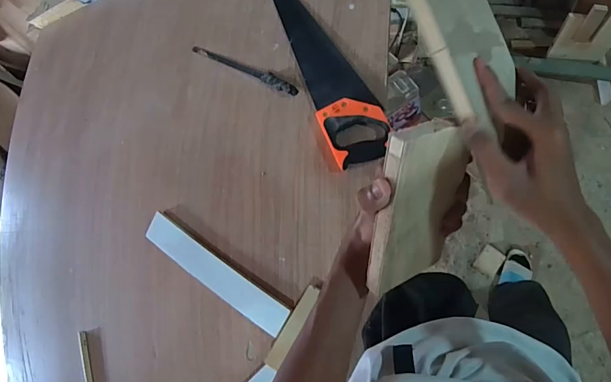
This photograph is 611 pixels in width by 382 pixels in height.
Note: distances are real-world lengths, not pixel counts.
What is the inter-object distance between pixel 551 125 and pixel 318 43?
0.624 m

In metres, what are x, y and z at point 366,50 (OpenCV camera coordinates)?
(0.109, -0.283, 0.801)

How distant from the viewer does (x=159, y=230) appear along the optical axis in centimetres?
86.7

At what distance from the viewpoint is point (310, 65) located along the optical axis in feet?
2.712

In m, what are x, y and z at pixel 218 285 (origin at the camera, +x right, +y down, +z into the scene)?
(-0.175, 0.176, 0.795)

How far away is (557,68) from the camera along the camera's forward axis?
4.628 feet

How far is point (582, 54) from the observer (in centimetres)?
126.4

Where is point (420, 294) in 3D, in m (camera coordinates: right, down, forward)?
(0.153, 0.139, 0.535)

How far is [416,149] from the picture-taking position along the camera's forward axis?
308 mm

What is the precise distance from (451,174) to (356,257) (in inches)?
4.86

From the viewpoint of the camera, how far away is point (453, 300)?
20.39 inches

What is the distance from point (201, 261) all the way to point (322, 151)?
32.1cm

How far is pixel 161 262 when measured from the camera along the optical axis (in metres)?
0.854

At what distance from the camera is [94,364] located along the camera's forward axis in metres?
0.896

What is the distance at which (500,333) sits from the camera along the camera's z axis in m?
0.480
